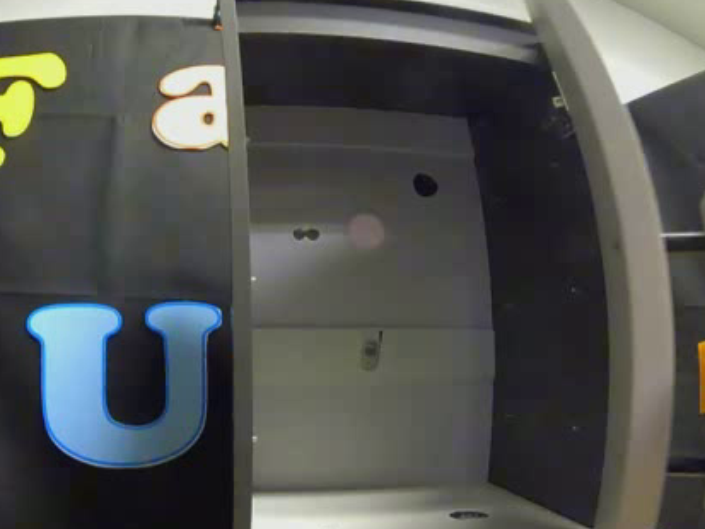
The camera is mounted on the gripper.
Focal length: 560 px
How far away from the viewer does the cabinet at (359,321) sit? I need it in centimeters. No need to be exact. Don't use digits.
Seventy-two centimetres
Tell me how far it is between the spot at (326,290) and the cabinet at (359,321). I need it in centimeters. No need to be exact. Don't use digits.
Six centimetres
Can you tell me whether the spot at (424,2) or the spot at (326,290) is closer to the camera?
The spot at (424,2)
